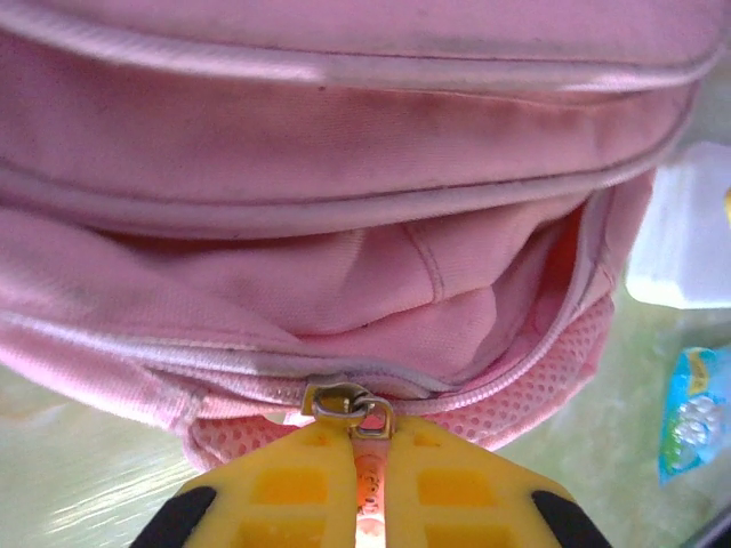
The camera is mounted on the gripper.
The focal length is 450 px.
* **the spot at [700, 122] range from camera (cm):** 27
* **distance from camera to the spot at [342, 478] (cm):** 7
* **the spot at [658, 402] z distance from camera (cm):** 28
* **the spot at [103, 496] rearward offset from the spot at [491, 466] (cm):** 8
